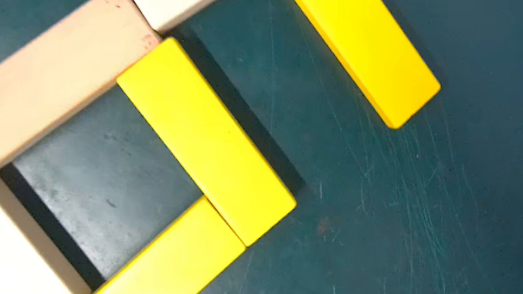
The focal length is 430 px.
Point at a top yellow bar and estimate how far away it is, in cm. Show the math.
Location: (355, 23)
Opposite edges: (330, 47), (386, 6)
Size in the image = sqrt((386 - 330)^2 + (47 - 6)^2) = 69 px
Real size ≈ 3.2 cm
Depth = focal length * real size / size in the image = 430 * 3.2 / 69 = 19.9 cm
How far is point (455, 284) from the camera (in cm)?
23.7
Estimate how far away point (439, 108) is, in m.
0.23
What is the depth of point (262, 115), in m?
0.21
